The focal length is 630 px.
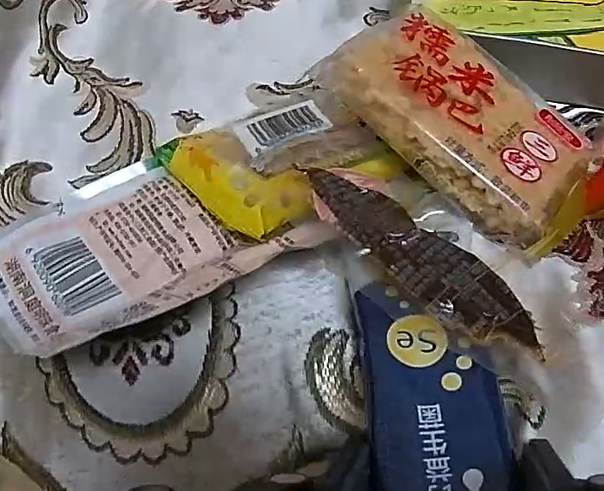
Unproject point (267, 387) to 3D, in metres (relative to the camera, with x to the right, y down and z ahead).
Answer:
(-0.010, 0.036, 0.160)

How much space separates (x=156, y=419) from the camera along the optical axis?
0.505 ft

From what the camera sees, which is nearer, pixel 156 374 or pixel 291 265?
pixel 156 374

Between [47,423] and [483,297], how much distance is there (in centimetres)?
12.3

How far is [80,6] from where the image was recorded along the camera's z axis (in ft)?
1.060

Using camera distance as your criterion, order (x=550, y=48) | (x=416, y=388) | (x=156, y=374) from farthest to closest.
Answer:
1. (x=550, y=48)
2. (x=156, y=374)
3. (x=416, y=388)

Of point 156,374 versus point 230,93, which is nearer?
point 156,374

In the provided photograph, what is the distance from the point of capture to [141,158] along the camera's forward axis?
0.244m

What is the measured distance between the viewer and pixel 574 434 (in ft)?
0.505

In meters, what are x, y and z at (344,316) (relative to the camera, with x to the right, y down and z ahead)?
(0.012, 0.020, 0.176)

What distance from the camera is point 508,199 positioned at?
197 mm

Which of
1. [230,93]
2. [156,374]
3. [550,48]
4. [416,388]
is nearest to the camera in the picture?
[416,388]

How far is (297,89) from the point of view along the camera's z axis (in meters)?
0.280

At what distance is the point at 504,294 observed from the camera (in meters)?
0.156

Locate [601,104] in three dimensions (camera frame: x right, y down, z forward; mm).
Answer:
(135, -69, 261)

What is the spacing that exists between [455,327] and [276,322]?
0.050 m

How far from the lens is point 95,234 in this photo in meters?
0.202

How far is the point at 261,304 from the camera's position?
0.584ft

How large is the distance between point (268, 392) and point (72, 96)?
7.25 inches

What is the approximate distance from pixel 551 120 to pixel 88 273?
7.07 inches

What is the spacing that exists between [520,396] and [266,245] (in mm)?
87

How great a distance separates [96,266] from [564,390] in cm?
14.8
